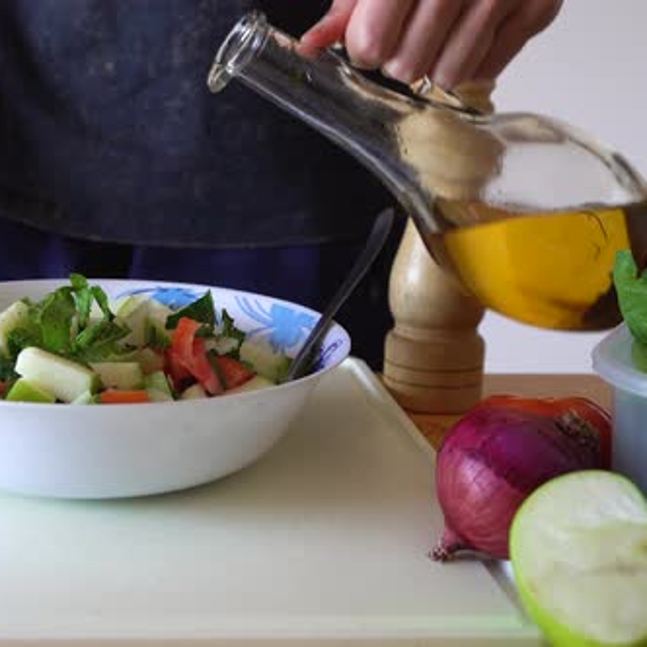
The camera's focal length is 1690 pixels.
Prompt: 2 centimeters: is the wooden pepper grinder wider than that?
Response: yes

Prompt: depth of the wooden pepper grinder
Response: 104.3 centimeters

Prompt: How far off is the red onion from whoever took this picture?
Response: 78.6 centimeters

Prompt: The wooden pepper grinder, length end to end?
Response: 20.1 centimeters

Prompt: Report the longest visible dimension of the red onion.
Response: 9.4 centimeters

